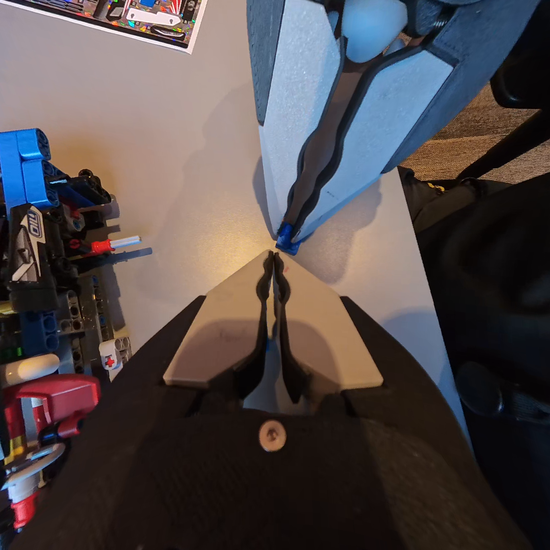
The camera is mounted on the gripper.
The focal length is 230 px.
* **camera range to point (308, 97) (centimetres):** 9.5
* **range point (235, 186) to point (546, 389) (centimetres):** 21.6
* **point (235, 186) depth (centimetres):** 16.4
